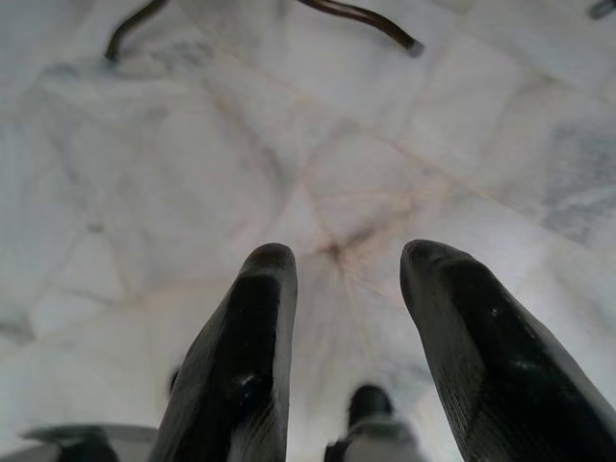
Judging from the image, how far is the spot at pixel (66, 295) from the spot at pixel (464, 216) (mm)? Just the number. 755
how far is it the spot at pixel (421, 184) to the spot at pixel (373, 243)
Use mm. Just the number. 137
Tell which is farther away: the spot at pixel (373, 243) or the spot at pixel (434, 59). spot at pixel (434, 59)
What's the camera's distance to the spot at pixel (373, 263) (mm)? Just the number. 664
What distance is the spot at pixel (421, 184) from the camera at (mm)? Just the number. 689
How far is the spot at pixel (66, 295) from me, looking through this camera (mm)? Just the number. 752
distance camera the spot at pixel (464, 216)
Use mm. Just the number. 666
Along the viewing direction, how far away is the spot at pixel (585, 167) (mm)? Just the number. 674
